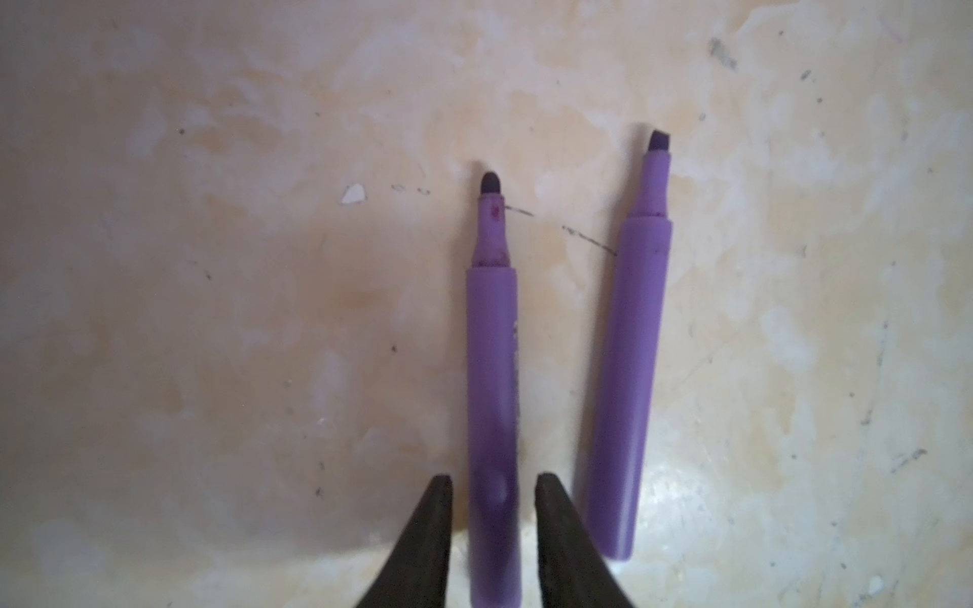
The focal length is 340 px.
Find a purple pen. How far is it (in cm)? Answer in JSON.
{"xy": [640, 264], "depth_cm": 10.0}
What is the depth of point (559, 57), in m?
0.107
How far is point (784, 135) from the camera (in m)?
0.116
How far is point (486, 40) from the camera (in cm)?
10.5
